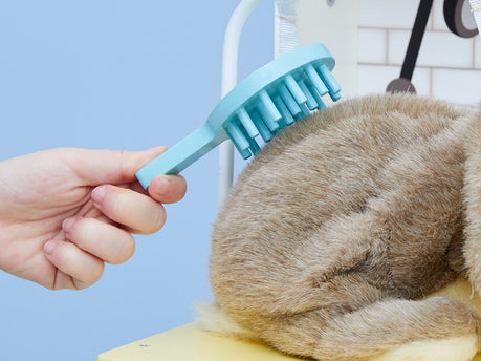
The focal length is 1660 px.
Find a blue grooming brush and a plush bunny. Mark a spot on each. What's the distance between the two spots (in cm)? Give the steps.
Blue grooming brush: at (256, 109), depth ≈ 105.9 cm
Plush bunny: at (452, 218), depth ≈ 101.4 cm
Difference in the image plane ≈ 13.9 cm
Depth difference = 105.9 - 101.4 = 4.5 cm
Straight-line distance = sqrt(difference in the image plane^2 + depth difference^2) = sqrt(13.9^2 + 4.5^2) = 14.6 cm
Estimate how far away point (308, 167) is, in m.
1.04
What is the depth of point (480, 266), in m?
0.96
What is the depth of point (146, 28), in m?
1.56
